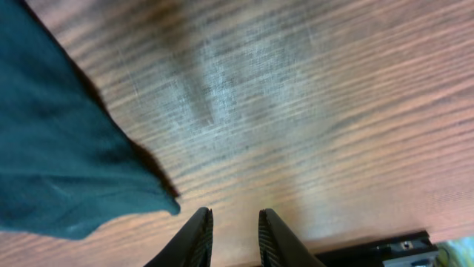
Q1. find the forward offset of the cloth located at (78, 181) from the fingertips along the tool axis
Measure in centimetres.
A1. 2.4

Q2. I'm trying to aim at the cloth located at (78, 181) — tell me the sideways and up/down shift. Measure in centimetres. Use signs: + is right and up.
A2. -7.7, 0.1

